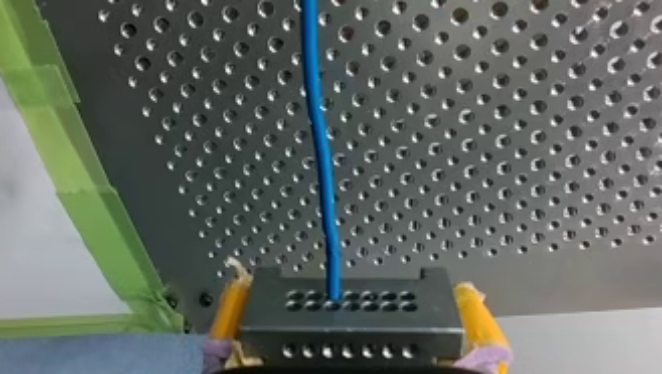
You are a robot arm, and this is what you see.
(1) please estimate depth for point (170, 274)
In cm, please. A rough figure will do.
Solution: 45 cm, roughly.
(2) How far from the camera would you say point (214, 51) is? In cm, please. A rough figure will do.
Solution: Somewhere near 34 cm.
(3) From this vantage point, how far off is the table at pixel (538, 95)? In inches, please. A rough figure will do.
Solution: It's 13 in away.
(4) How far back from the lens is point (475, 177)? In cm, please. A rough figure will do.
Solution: Somewhere near 37 cm.
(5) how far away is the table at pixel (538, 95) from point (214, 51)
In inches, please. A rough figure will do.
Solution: 7 in or so.
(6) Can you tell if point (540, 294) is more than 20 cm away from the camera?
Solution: Yes.
